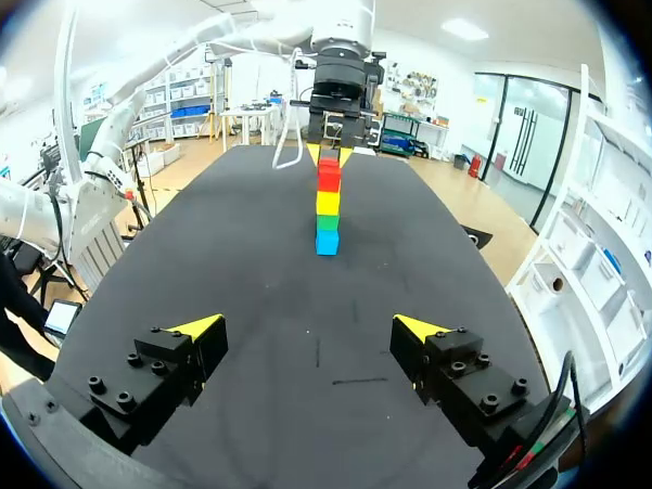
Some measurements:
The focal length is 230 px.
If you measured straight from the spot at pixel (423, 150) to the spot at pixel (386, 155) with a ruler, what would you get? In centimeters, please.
~90cm
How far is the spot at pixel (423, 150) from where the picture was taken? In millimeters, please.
~3830mm
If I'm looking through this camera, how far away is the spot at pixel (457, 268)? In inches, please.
~14in
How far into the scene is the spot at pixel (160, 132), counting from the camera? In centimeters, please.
~369cm
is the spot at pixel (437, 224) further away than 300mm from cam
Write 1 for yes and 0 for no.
1
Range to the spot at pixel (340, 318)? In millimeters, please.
~260mm
